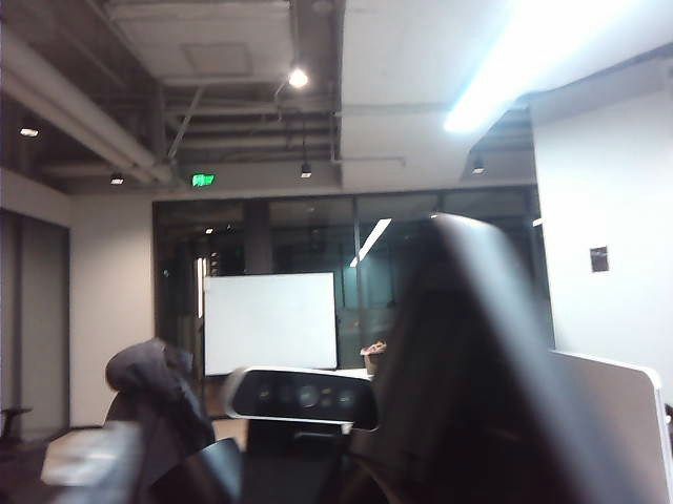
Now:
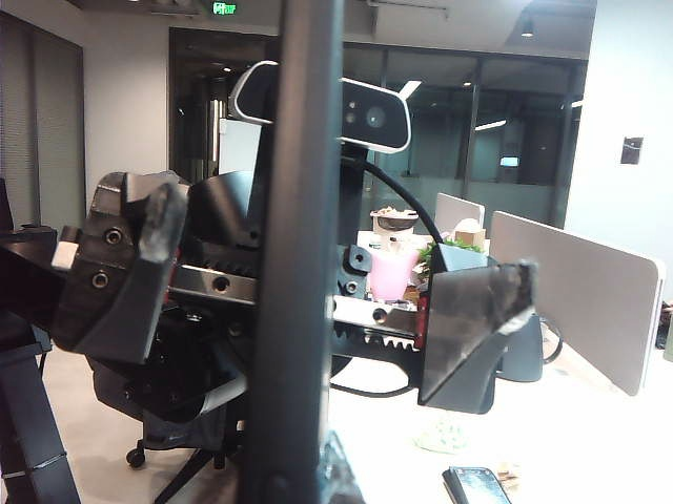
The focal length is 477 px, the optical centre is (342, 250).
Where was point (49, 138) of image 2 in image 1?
[34, 317]
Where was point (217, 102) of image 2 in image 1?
[201, 260]
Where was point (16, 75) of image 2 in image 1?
[3, 261]
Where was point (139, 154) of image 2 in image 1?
[124, 323]
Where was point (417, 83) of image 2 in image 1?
[388, 220]
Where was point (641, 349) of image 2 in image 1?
[659, 465]
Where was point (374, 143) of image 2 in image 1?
moved
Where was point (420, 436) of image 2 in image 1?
out of view
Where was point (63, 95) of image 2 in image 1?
[49, 274]
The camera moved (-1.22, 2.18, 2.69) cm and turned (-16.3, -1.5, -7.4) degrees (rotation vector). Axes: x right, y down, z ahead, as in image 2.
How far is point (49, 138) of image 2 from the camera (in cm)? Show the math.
In image 1: (34, 317)
Lens distortion: small
Corrected for the turn = (34, 317) rotated by (16.3, 1.5, 7.4) degrees = (51, 141)
Disparity in y = 141 - 138 = 3 px, too small to triangulate
Estimated depth ≈ 455.6 cm
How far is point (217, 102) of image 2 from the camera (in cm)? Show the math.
In image 1: (201, 260)
Lens distortion: small
Corrected for the turn = (201, 260) rotated by (16.3, 1.5, 7.4) degrees = (218, 104)
Disparity in y = 104 - 102 = 2 px, too small to triangulate
Estimated depth ≈ 517.1 cm
